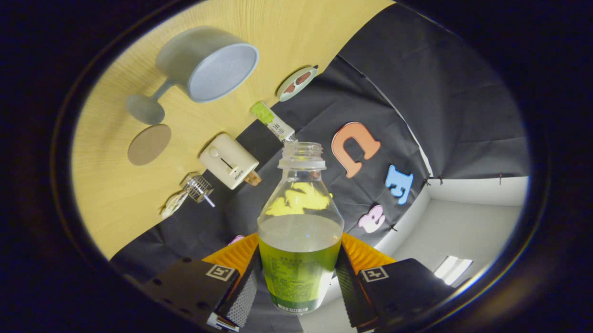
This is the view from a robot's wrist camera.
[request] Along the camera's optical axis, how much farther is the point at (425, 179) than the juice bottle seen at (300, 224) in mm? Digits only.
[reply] 991
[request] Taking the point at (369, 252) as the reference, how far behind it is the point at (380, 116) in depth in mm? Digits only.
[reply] 742
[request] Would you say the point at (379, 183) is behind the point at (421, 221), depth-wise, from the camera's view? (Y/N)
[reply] N
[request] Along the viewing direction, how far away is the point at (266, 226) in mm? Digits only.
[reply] 98
